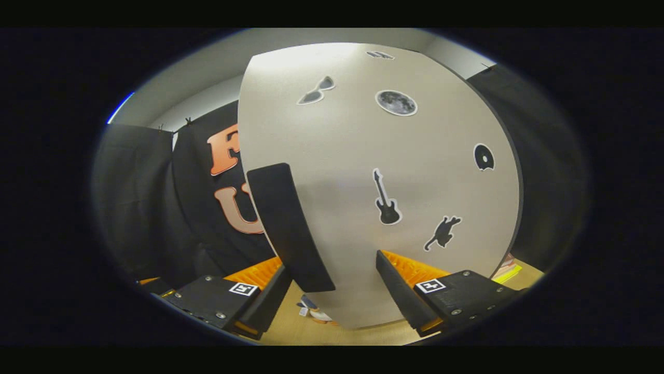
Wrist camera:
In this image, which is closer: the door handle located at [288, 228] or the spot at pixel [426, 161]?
The door handle located at [288, 228].
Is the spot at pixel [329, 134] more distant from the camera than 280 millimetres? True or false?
False.
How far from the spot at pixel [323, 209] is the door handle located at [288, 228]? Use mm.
About 42 millimetres.
